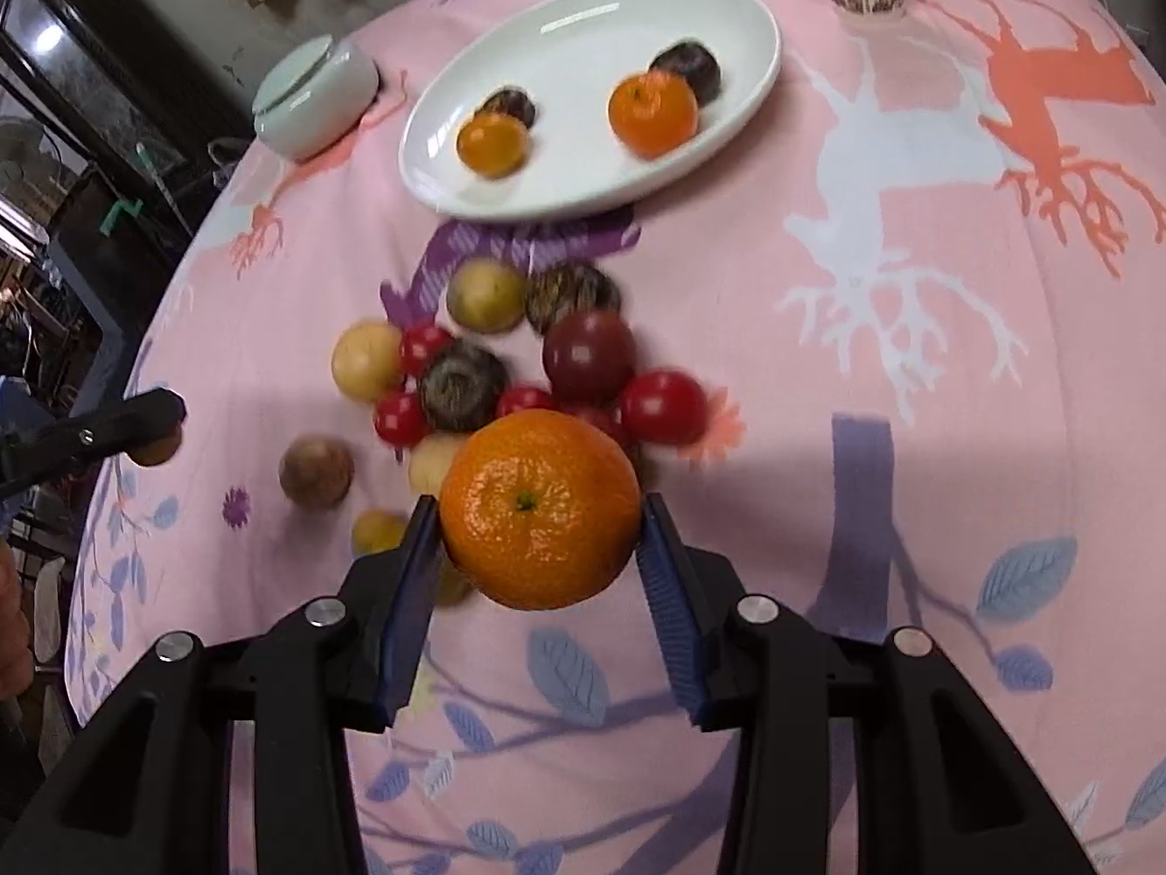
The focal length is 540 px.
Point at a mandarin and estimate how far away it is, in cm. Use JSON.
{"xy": [541, 508], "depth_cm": 10.2}
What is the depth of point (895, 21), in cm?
23.3
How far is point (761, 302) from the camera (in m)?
0.213
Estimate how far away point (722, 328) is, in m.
0.216
